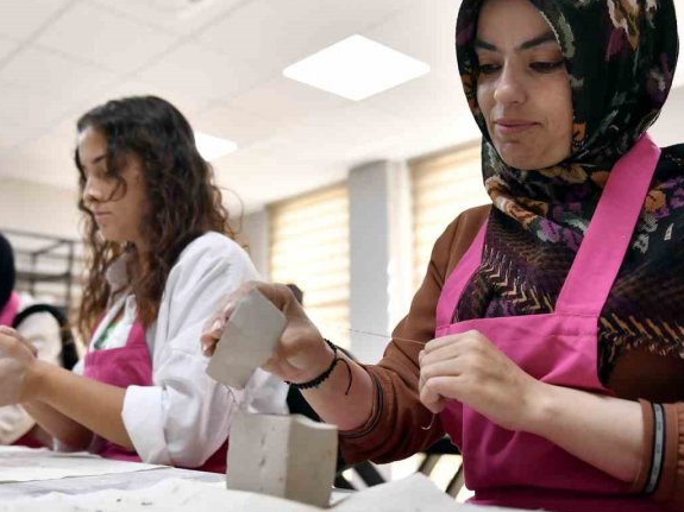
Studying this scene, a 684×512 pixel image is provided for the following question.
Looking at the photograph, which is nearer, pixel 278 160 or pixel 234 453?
pixel 234 453

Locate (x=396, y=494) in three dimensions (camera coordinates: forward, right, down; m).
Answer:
(0.64, 0.05, 0.20)

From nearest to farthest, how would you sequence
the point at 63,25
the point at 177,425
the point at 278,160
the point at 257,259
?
1. the point at 177,425
2. the point at 63,25
3. the point at 278,160
4. the point at 257,259

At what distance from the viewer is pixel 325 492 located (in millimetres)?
638

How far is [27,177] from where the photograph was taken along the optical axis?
549 centimetres

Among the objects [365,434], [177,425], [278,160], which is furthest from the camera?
[278,160]

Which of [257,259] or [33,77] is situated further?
[257,259]

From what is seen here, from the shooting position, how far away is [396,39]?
135 inches

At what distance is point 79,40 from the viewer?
3373 millimetres

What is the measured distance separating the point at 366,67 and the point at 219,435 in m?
2.83

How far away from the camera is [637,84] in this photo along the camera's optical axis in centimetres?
93

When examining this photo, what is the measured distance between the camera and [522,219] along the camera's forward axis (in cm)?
93

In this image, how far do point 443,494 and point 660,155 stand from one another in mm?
507

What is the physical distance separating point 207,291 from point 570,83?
2.17 ft

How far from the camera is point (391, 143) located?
190 inches

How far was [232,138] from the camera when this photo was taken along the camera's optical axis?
183 inches

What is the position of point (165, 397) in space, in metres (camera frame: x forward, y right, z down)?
(1.15, -0.27, 0.22)

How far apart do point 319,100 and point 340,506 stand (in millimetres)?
3633

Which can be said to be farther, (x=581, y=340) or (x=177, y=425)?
(x=177, y=425)

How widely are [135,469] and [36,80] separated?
10.7 ft

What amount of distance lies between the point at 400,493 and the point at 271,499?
0.11 meters

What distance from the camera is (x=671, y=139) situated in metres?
3.96

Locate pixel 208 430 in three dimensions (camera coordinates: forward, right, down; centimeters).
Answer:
(115, -20, 27)
